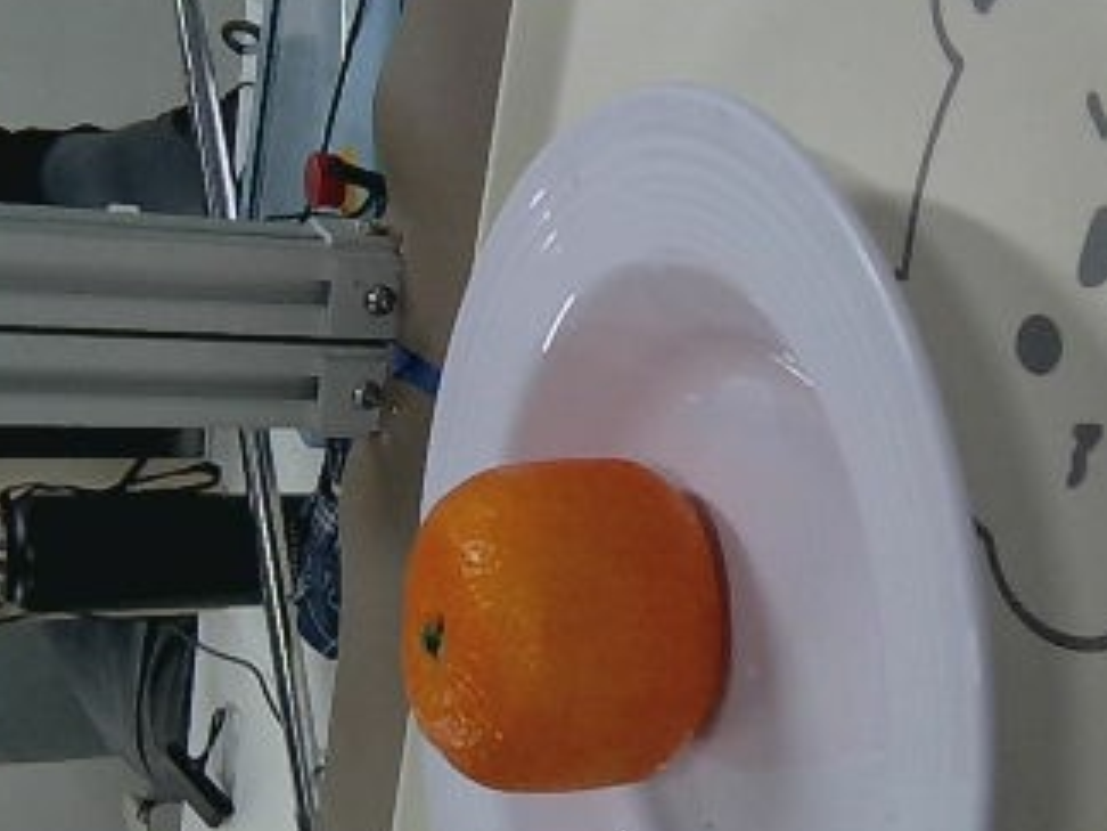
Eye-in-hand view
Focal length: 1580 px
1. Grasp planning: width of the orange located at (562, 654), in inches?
2.5 inches
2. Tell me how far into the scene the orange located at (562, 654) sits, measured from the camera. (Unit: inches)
11.9 inches
